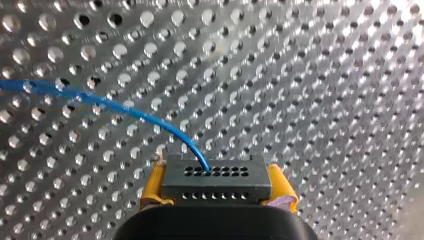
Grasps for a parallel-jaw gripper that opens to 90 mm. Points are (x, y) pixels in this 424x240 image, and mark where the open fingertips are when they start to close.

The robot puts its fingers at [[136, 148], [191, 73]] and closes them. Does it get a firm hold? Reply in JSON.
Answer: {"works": true}

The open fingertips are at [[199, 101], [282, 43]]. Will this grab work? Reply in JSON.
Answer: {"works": false, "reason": "misses"}

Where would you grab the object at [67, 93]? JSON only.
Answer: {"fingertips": [[75, 145], [209, 107]]}

